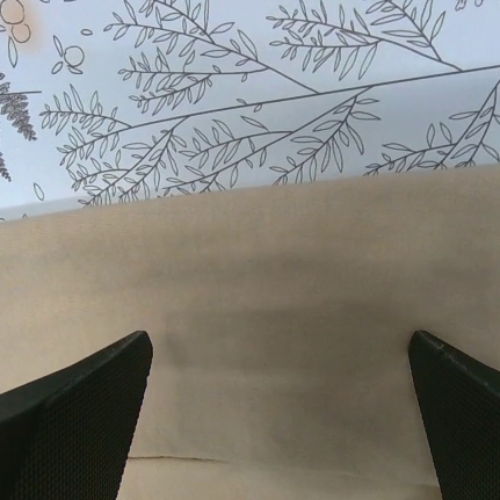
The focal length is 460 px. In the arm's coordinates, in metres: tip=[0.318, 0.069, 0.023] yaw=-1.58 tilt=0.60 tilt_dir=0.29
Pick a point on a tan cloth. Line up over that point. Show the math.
Tan cloth: at (279, 298)
Spot straight below the gripper: (286, 328)
Error right in the picture ≈ -0.002 m
Error up in the picture ≈ 0.010 m
Picture right, in the arm's axes = (cos(yaw), sin(yaw)) = (cos(-1.58), sin(-1.58)) = (-0.009, -1.000)
Picture up, in the arm's axes = (-sin(yaw), cos(yaw)) = (1.000, -0.009)
Move = error right × picture right + error up × picture up = -0.002 × (-0.009, -1.000) + 0.010 × (1.000, -0.009) = (0.010, 0.002) m
Goal = tip + move = (0.318, 0.069) + (0.010, 0.002) = (0.328, 0.071) m
Length of the move = √(0.010² + 0.002²) = 0.010 m
Lined up already (within 0.02 m)? 0.010 < 0.02, so yes
